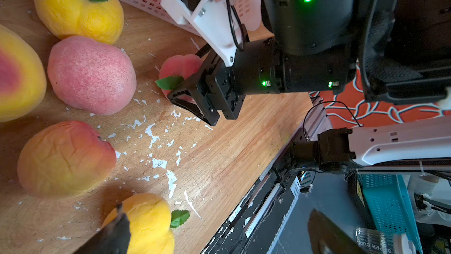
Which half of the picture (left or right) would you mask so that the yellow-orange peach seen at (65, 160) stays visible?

Right

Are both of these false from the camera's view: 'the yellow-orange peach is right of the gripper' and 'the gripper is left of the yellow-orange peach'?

Yes

